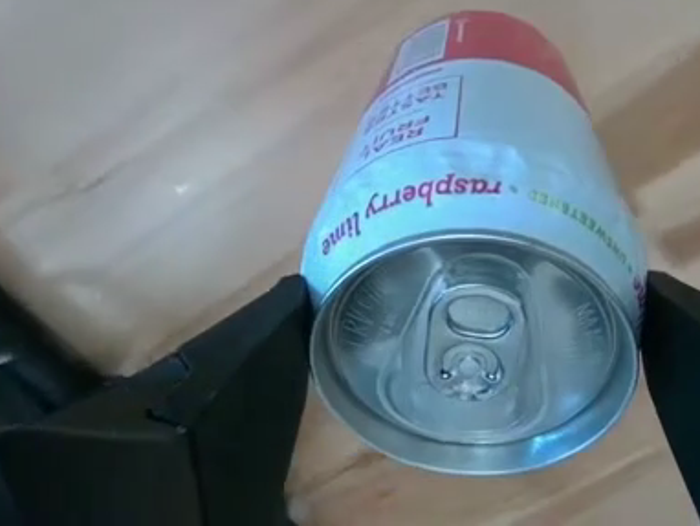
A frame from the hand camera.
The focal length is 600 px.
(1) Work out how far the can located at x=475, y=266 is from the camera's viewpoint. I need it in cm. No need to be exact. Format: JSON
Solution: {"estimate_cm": 10}
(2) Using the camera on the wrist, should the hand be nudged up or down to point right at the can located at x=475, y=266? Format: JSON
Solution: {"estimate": "up"}
